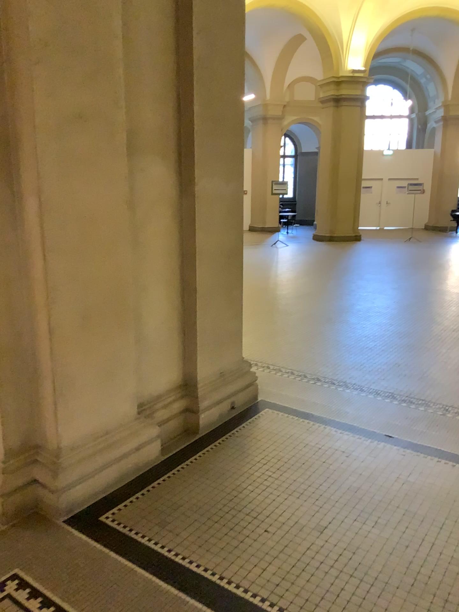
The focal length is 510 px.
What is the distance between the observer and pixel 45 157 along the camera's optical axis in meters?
2.25

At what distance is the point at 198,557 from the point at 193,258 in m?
1.70

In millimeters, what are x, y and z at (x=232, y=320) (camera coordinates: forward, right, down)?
(3678, 24, 153)

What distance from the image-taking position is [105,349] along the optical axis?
2.70m

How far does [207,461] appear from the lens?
2984 millimetres

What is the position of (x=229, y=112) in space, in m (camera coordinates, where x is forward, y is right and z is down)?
(3.31, 0.01, -1.22)

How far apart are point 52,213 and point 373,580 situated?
2.09 metres

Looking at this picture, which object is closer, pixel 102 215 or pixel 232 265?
pixel 102 215

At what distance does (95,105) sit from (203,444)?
6.69ft

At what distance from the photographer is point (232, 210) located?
3.46 meters

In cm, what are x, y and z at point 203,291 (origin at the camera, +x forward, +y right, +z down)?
(332, -17, -5)

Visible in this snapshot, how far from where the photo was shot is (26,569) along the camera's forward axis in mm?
2121

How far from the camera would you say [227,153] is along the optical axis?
3.36 metres

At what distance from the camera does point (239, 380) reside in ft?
12.2

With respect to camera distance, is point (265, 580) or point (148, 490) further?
point (148, 490)

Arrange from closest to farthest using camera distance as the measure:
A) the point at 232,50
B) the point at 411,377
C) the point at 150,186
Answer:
1. the point at 150,186
2. the point at 232,50
3. the point at 411,377

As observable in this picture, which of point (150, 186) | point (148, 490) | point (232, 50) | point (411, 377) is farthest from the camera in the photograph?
point (411, 377)

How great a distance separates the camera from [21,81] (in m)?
2.18

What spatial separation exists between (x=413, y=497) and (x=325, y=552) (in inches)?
25.9

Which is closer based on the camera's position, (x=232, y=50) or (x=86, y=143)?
(x=86, y=143)

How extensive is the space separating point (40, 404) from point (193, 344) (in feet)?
3.58

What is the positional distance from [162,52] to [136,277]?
1.28 m

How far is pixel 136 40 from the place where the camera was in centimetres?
263
